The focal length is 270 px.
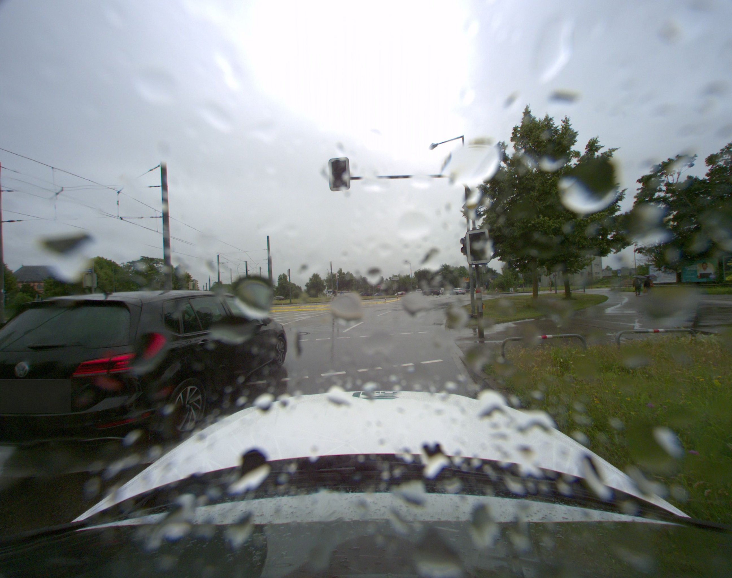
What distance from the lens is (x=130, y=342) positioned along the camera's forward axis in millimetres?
2421

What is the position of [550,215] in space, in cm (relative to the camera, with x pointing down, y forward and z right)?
(-391, 1518, 997)

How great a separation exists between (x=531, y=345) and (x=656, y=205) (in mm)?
48329

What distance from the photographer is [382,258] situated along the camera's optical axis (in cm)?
4584

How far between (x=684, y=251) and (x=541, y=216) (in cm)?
3327

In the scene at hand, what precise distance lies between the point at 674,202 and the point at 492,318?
43.0m

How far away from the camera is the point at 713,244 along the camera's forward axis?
2978cm

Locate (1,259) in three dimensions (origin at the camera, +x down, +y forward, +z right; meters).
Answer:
(-1.42, 13.98, -18.87)

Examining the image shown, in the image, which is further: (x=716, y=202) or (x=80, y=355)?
(x=716, y=202)

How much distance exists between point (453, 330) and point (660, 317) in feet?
23.2

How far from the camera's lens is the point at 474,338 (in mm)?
8103

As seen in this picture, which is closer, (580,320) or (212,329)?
(212,329)

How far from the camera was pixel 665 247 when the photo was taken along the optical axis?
112 feet

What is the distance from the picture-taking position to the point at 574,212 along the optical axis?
48.0 ft

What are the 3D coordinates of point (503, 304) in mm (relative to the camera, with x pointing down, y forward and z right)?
(1236, 20455, 9899)

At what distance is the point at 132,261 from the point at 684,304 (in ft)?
315

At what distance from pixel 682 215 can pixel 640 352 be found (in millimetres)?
46866

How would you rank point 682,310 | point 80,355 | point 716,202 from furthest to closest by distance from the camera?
point 716,202 > point 682,310 > point 80,355

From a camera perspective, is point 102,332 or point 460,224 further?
point 460,224

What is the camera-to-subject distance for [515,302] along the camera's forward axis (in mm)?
22271

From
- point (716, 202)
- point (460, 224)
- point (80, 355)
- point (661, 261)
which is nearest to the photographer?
point (80, 355)

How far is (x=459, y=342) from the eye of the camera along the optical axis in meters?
7.68

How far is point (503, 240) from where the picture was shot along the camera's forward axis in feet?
51.7
